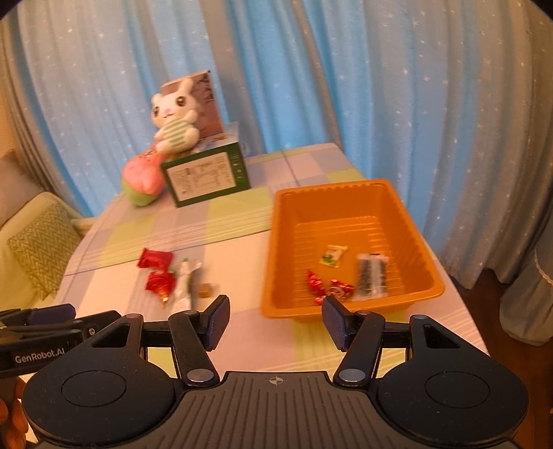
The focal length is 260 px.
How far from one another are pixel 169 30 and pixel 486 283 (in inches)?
72.48

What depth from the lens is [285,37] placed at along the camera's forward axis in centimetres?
64.2

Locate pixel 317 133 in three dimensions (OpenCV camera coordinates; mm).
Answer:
(143, -363, 832)

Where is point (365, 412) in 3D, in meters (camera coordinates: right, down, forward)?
(0.019, 0.037, 0.044)

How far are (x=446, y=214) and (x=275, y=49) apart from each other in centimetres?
95.3

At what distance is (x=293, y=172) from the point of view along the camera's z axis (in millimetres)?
668

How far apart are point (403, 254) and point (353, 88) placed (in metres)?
0.633

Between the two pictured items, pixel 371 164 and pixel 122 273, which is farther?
pixel 371 164

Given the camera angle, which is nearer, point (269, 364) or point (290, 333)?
point (269, 364)

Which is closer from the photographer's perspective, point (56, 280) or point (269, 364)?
point (269, 364)

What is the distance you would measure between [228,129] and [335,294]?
54.9 cm

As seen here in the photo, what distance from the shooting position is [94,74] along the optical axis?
0.725 m

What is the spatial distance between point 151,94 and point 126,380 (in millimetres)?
1077

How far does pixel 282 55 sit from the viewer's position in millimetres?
699

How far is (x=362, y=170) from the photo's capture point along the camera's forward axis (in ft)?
3.030

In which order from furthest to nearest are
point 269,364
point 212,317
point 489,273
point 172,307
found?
point 489,273
point 172,307
point 269,364
point 212,317

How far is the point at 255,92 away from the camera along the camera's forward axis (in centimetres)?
74.8

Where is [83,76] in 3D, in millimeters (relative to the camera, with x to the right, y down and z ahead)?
(-859, -724, 733)

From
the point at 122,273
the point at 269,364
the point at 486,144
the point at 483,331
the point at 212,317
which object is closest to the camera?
the point at 212,317

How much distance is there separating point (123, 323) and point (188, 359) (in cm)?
3.4

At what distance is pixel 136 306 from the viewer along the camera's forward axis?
15.78 inches

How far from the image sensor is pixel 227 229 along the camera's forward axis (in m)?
0.523

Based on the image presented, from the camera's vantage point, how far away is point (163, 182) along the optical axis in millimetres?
660
